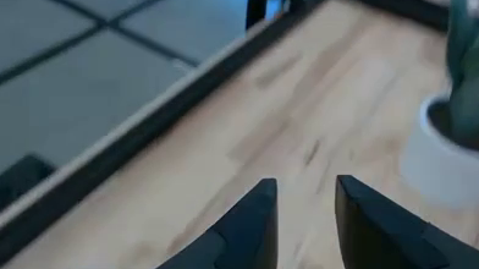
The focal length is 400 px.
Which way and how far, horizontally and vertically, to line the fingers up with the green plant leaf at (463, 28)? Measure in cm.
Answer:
right by 15.8 centimetres, up by 1.8 centimetres
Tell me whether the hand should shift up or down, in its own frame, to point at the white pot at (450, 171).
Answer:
down
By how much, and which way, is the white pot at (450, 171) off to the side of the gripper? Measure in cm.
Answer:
right by 15.5 centimetres
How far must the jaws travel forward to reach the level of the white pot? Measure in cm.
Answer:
approx. 22.8 centimetres
